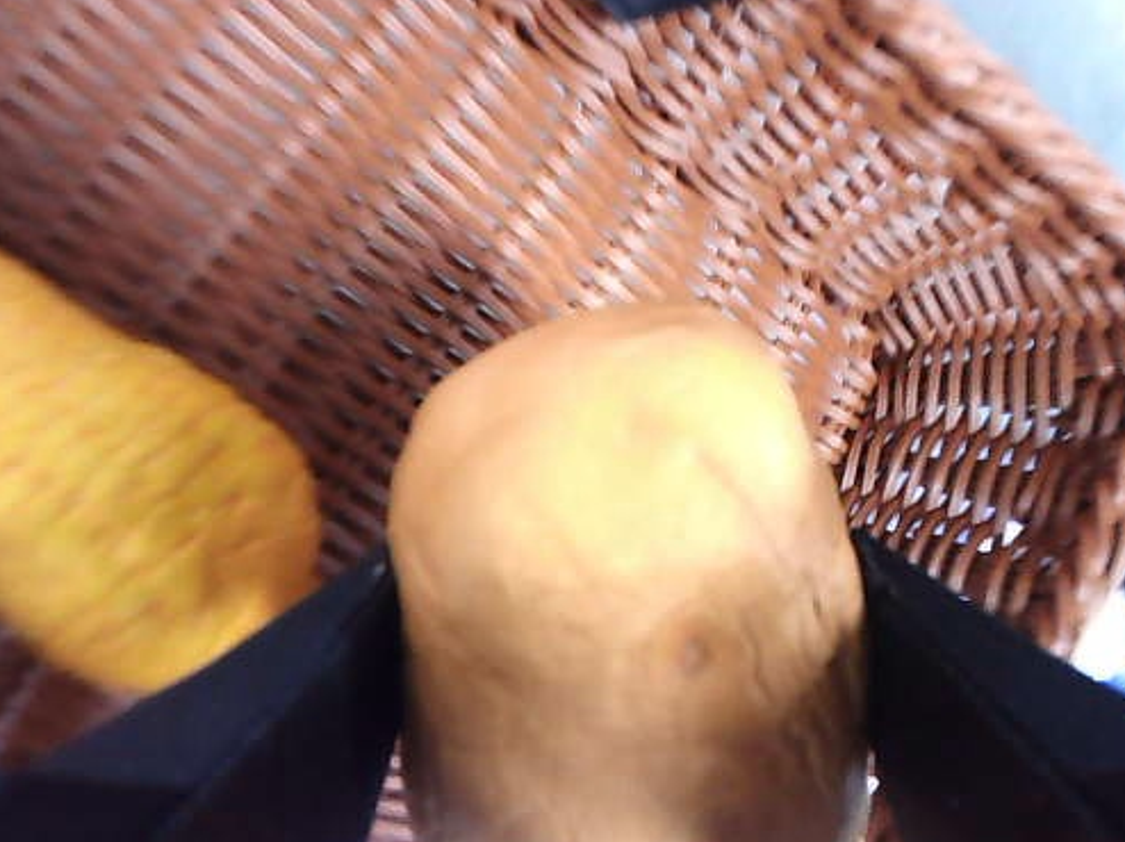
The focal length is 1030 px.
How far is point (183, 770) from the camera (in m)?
0.101
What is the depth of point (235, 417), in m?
0.183
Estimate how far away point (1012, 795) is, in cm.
10.8
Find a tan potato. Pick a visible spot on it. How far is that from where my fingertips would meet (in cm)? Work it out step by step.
Where the fingertips would meet: at (629, 567), depth ≈ 13.3 cm
Tan potato: at (625, 588), depth ≈ 12.0 cm
Ahead = object depth − fingertip depth = 12.0 − 13.3 = -1.3 cm
Right of the fingertips ≈ 0.0 cm
Down from the fingertips ≈ 0.0 cm
Distance = √(ahead² + right² + down²) = √((-1.3)² + 0.0² + 0.0²) = 1.3 cm
